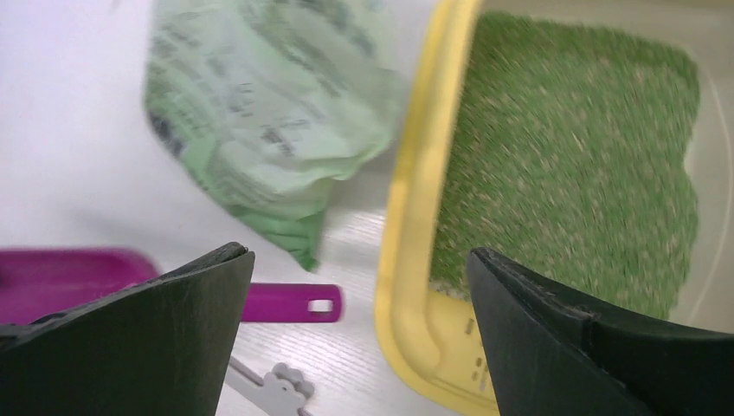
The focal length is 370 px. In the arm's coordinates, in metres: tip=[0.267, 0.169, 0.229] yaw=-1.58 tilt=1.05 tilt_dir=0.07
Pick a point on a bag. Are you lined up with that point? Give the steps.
Bag: pixel (273, 88)
Going straight down, the gripper lands at: (382, 261)
Gap right in the picture ≈ -0.074 m
Gap up in the picture ≈ 0.120 m
Picture right, in the arm's axes = (cos(yaw), sin(yaw)) = (cos(-1.58), sin(-1.58)) = (-0.009, -1.000)
Picture up, in the arm's axes = (-sin(yaw), cos(yaw)) = (1.000, -0.009)
Move = gap right × picture right + gap up × picture up = -0.074 × (-0.009, -1.000) + 0.120 × (1.000, -0.009) = (0.121, 0.073) m
Target = tip + move = (0.267, 0.169) + (0.121, 0.073) = (0.388, 0.242) m
Distance to move = √(0.121² + 0.073²) = 0.141 m
Lined up (within 0.02 m)? 0.141 ≥ 0.02, so no
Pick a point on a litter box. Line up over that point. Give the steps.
Litter box: pixel (424, 321)
Going straight down, the gripper lands at: (382, 261)
Gap right in the picture ≈ 0.030 m
Gap up in the picture ≈ -0.042 m
Picture right, in the arm's axes = (cos(yaw), sin(yaw)) = (cos(-1.58), sin(-1.58)) = (-0.009, -1.000)
Picture up, in the arm's axes = (-sin(yaw), cos(yaw)) = (1.000, -0.009)
Move = gap right × picture right + gap up × picture up = 0.030 × (-0.009, -1.000) + (-0.042) × (1.000, -0.009) = (-0.042, -0.030) m
Target = tip + move = (0.267, 0.169) + (-0.042, -0.030) = (0.225, 0.139) m
Distance to move = √((-0.042)² + (-0.030)²) = 0.052 m
Already lined up (within 0.02 m)? 0.052 ≥ 0.02, so no
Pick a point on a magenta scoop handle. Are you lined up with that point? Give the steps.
Magenta scoop handle: pixel (279, 302)
Going straight down, the gripper lands at: (382, 261)
Gap right in the picture ≈ -0.061 m
Gap up in the picture ≈ -0.028 m
Picture right, in the arm's axes = (cos(yaw), sin(yaw)) = (cos(-1.58), sin(-1.58)) = (-0.009, -1.000)
Picture up, in the arm's axes = (-sin(yaw), cos(yaw)) = (1.000, -0.009)
Move = gap right × picture right + gap up × picture up = -0.061 × (-0.009, -1.000) + (-0.028) × (1.000, -0.009) = (-0.027, 0.061) m
Target = tip + move = (0.267, 0.169) + (-0.027, 0.061) = (0.240, 0.230) m
Distance to move = √((-0.027)² + 0.061²) = 0.067 m
Lined up (within 0.02 m)? 0.067 ≥ 0.02, so no
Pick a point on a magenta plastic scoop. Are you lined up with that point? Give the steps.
Magenta plastic scoop: pixel (54, 281)
Going straight down, the gripper lands at: (382, 261)
Gap right in the picture ≈ -0.191 m
Gap up in the picture ≈ -0.016 m
Picture right, in the arm's axes = (cos(yaw), sin(yaw)) = (cos(-1.58), sin(-1.58)) = (-0.009, -1.000)
Picture up, in the arm's axes = (-sin(yaw), cos(yaw)) = (1.000, -0.009)
Move = gap right × picture right + gap up × picture up = -0.191 × (-0.009, -1.000) + (-0.016) × (1.000, -0.009) = (-0.014, 0.191) m
Target = tip + move = (0.267, 0.169) + (-0.014, 0.191) = (0.253, 0.360) m
Distance to move = √((-0.014)² + 0.191²) = 0.192 m
Lined up (within 0.02 m)? 0.192 ≥ 0.02, so no
